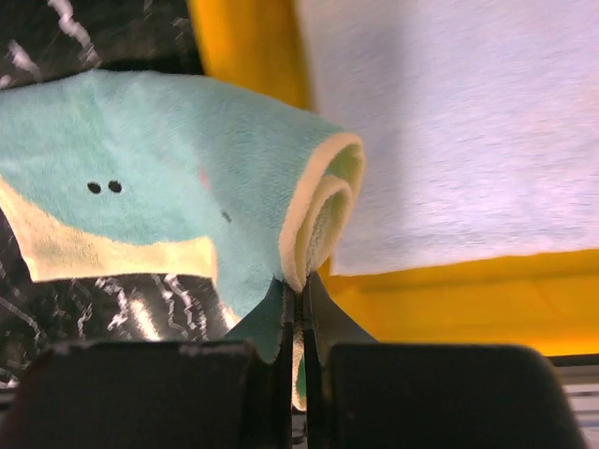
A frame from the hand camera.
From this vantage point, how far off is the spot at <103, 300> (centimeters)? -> Its depth is about 30.1 centimeters.
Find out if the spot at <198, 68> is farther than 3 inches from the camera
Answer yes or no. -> yes
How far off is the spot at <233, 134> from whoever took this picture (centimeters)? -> That's 13.4 centimeters.
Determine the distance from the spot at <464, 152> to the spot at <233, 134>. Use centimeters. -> 14.1 centimeters
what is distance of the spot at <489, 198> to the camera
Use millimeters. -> Roughly 219 millimeters from the viewpoint.
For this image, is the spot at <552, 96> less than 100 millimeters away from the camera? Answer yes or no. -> no
